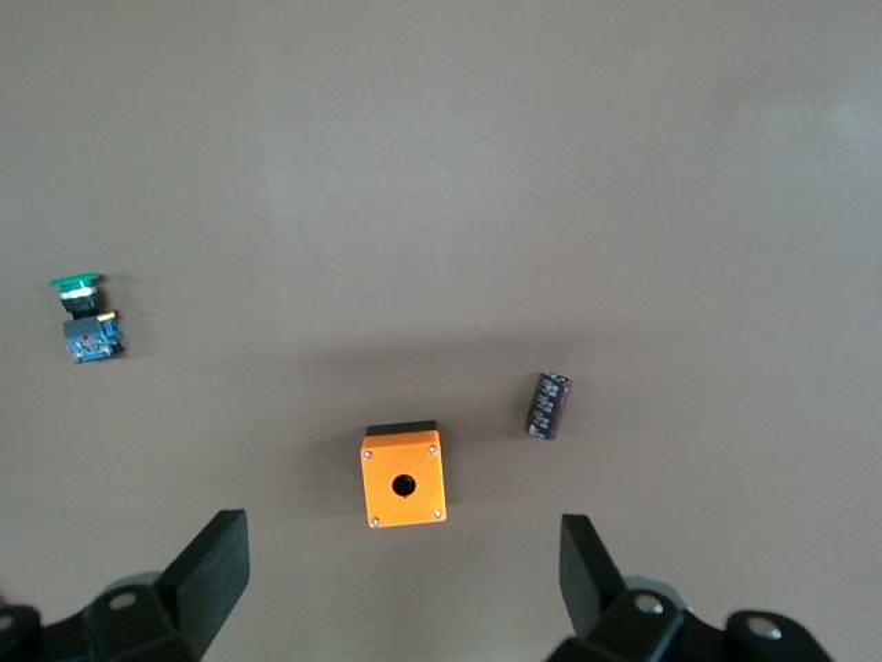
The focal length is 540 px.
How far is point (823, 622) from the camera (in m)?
0.61
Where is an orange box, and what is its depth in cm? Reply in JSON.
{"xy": [403, 479], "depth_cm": 49.8}
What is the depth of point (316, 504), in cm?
55.2
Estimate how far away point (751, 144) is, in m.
0.51
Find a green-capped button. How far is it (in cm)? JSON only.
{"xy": [84, 323], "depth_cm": 47.9}
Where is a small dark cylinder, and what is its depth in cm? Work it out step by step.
Pixel: (550, 407)
Endpoints: (538, 437), (556, 373)
Size in pixels = √((556 - 538)² + (437 - 373)²) = 66 px
Physical size ≈ 6.6 cm
Depth = focal length × physical size / size in pixels = 540 × 6.6 / 66 = 54.0 cm
